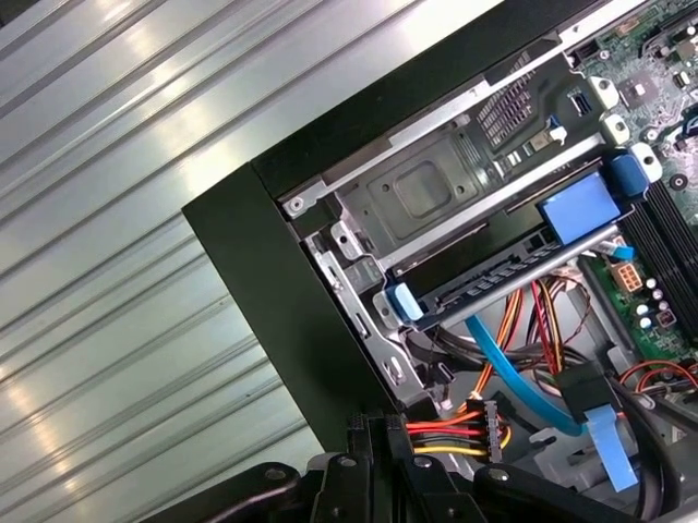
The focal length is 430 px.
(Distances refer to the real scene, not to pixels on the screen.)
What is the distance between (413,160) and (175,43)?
0.723ft

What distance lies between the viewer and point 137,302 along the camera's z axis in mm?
370

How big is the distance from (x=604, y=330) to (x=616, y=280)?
4.2 centimetres

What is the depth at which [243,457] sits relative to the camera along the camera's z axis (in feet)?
1.204

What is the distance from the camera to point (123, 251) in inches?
14.54

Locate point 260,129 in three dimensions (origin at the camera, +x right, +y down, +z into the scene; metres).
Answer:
(-0.073, -0.114, 0.354)

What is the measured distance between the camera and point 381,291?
0.190 m

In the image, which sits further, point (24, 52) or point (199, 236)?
point (24, 52)

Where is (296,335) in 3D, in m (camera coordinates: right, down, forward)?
(-0.022, 0.028, 0.178)

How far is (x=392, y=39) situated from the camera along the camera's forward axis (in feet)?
1.118

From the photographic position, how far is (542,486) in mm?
94

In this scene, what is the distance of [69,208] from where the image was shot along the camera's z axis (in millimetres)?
371

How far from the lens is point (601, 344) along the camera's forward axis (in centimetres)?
33.0

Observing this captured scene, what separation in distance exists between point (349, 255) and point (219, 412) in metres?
0.247

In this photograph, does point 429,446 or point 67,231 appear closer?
point 429,446

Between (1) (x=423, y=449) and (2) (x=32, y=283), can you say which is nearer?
(1) (x=423, y=449)

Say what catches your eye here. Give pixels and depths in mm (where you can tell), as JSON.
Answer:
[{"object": "thin light-blue flat cable", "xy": [513, 376]}, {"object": "black connector", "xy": [493, 423], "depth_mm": 178}, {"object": "disk", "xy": [491, 278], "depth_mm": 194}]

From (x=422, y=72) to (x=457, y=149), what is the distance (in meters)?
0.177
